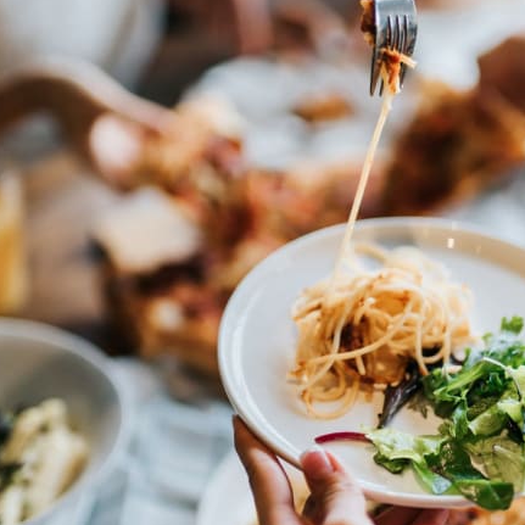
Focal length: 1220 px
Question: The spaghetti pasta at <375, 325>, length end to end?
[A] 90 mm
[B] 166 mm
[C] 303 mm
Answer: A

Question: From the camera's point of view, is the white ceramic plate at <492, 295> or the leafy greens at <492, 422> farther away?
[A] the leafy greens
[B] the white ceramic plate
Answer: B

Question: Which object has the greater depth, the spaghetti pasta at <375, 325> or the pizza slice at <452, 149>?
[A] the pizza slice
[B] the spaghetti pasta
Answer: A

